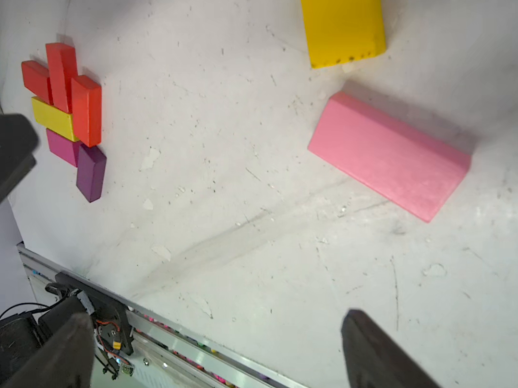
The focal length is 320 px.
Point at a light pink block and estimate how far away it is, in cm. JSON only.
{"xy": [404, 163], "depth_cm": 13.9}
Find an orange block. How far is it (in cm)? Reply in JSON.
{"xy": [87, 91], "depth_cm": 29.3}
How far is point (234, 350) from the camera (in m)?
0.28
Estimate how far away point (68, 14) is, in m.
0.30
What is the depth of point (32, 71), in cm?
35.4
